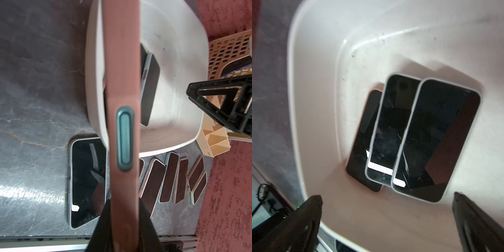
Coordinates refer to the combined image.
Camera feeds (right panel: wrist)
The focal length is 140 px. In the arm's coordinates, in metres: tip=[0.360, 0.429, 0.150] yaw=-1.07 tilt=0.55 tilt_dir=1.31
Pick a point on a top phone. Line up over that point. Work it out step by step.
Top phone: pixel (437, 140)
Spot straight below the gripper: (418, 157)
Offset right in the picture: about 0.024 m
Offset up in the picture: about 0.023 m
Picture right, in the arm's axes = (cos(yaw), sin(yaw)) = (cos(-1.07), sin(-1.07)) = (0.480, -0.877)
Picture up, in the arm's axes = (-sin(yaw), cos(yaw)) = (0.877, 0.480)
Move = offset right * picture right + offset up * picture up = 0.024 * (0.480, -0.877) + 0.023 * (0.877, 0.480) = (0.032, -0.010) m
New position = tip + move = (0.360, 0.429) + (0.032, -0.010) = (0.392, 0.419) m
Length of the move = sqrt(0.032^2 + (-0.010)^2) = 0.034 m
Lined up already (within 0.02 m)? 0.034 >= 0.02, so no
